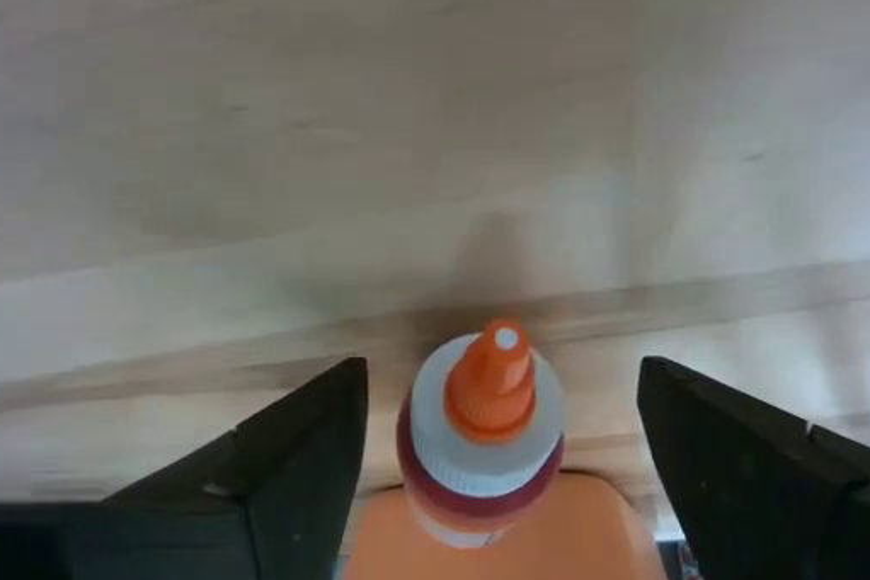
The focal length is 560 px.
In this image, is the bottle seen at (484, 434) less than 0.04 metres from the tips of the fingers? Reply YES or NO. YES
